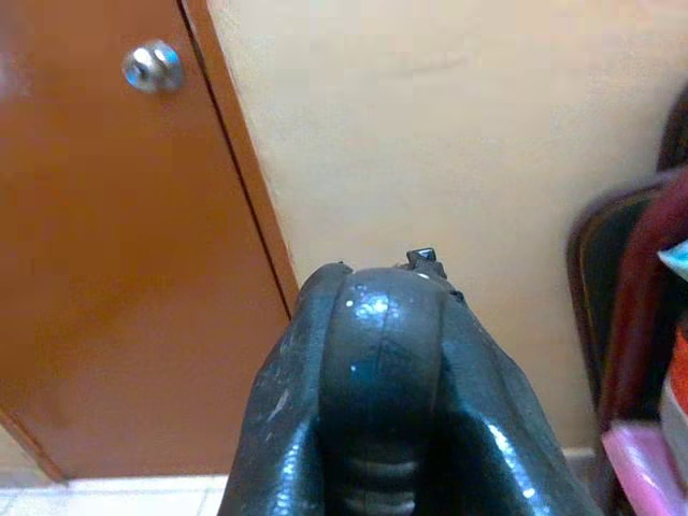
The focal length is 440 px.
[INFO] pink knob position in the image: not in frame
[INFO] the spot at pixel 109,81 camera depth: 57.9 centimeters
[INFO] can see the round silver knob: yes
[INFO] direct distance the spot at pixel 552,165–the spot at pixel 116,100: 58.9 centimeters
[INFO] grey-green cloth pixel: no grey-green cloth visible
